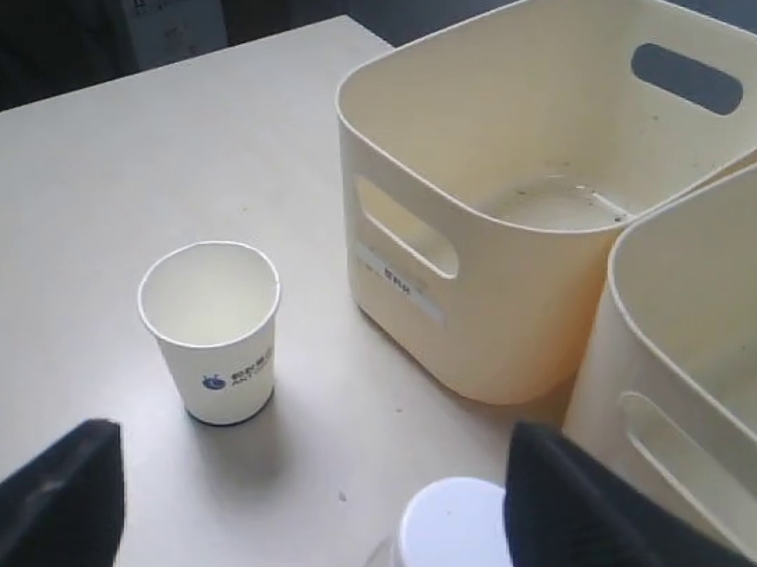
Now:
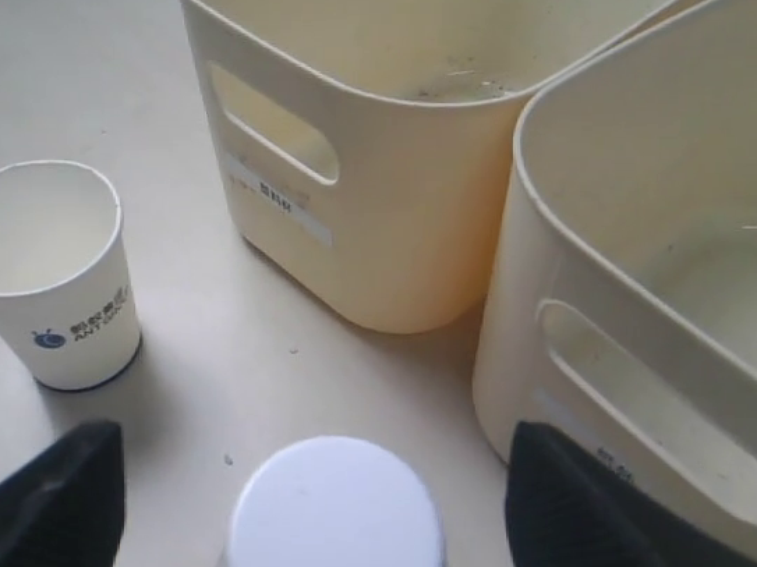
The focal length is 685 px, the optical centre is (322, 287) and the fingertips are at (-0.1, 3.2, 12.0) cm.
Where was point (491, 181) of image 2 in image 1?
[585, 286]
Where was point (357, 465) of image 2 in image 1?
[486, 500]
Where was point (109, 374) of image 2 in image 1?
[247, 414]
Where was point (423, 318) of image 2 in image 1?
[517, 391]
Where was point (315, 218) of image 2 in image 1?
[431, 302]
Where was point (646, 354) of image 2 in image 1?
[703, 441]
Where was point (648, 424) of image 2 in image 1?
[711, 503]
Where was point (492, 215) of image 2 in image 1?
[585, 313]
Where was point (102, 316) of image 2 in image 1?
[254, 368]
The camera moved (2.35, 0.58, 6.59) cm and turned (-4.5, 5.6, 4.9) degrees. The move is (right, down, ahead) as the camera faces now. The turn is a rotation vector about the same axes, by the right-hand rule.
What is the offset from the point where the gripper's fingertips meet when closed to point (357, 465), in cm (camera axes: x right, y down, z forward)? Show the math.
In image 1: (486, 500)
Lens distortion: small
Corrected for the turn = (486, 500) rotated by (4.5, -5.6, -4.9) degrees = (429, 428)
Disparity in x = 429 − 357 = 72 px
Pixels from centre = 429 − 322 = 107 px
Depth = (focal length × move right − pixels from centre × move ahead) ÷ disparity = (685 × 2.35 − 107 × 6.59) ÷ 72 = (1609.75 − 705.13) ÷ 72 = 904.62 ÷ 72 = 12.6 cm
Right of the camera = (x − centre x) × depth ÷ focal length = (357 − 322) × 12.6 ÷ 685 = 0.6 cm
Down from the camera = (y − centre y) × depth ÷ focal length = (465 − 287) × 12.6 ÷ 685 = 3.3 cm
Offset = (right, down, depth) − fingertips = (0.6, 3.3, 12.6) − (-0.1, 3.2, 12.0) = (0.7, 0.1, 0.6) cm
Between the fingers? maybe
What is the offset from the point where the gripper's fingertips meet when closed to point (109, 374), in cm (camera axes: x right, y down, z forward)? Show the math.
In image 1: (247, 414)
Lens distortion: small
Corrected for the turn = (247, 414) rotated by (4.5, -5.6, -4.9) degrees = (189, 369)
Disparity in x = 189 − 109 = 80 px
Pixels from centre = 189 − 322 = -133 px
Depth = (focal length × move right − pixels from centre × move ahead) ÷ disparity = (685 × 2.35 − (-133) × 6.59) ÷ 80 = (1609.75 − (-876.47)) ÷ 80 = 2486.22 ÷ 80 = 31.1 cm
Right of the camera = (x − centre x) × depth ÷ focal length = (109 − 322) × 31.1 ÷ 685 = -9.7 cm
Down from the camera = (y − centre y) × depth ÷ focal length = (374 − 287) × 31.1 ÷ 685 = 3.9 cm
Offset = (right, down, depth) − fingertips = (-9.7, 3.9, 31.1) − (-0.1, 3.2, 12.0) = (-9.6, 0.7, 19.1) cm
Between the fingers? no
